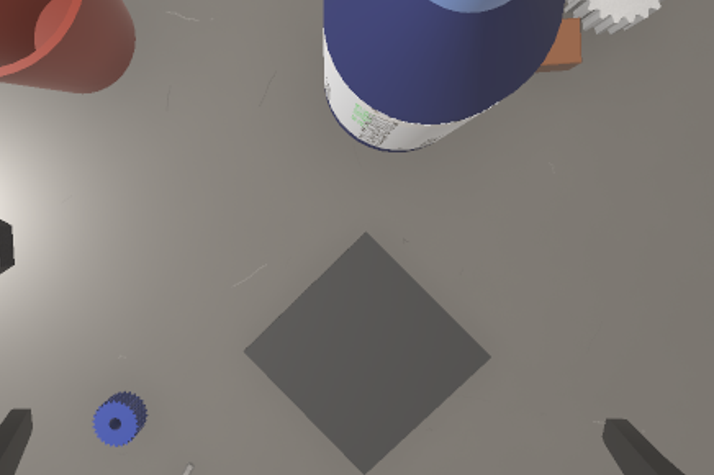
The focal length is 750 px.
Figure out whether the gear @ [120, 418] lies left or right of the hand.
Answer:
I'd say left.
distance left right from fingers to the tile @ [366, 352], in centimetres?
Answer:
4.0 centimetres right, roughly.
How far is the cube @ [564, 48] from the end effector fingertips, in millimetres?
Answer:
252 millimetres in a straight line.
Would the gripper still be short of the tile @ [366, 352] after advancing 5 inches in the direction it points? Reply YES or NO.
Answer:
YES
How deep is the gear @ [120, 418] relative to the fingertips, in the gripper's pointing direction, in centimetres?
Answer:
About 18.8 centimetres along the axis.
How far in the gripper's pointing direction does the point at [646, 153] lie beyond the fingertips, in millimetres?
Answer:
Still 223 millimetres.
